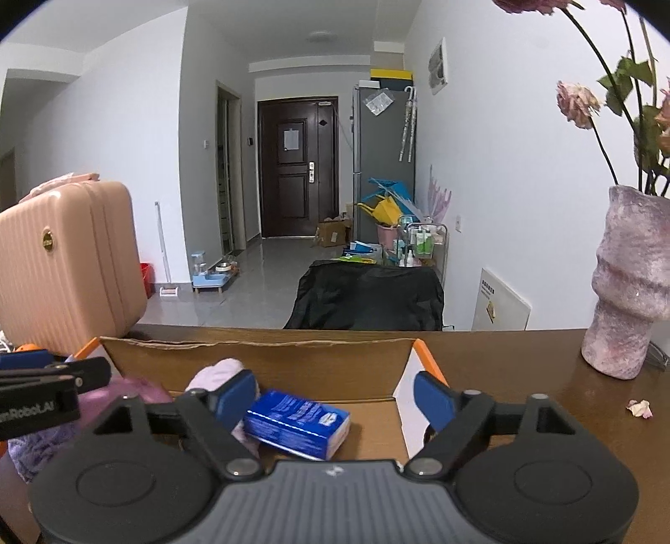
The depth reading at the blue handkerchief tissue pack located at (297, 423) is 0.22 m.
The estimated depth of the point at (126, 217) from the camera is 0.35 m.
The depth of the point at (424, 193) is 2.26 m.
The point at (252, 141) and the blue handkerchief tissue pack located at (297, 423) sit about 4.49 m from each other.
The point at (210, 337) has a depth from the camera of 0.40 m.
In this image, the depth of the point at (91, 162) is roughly 2.07 m.
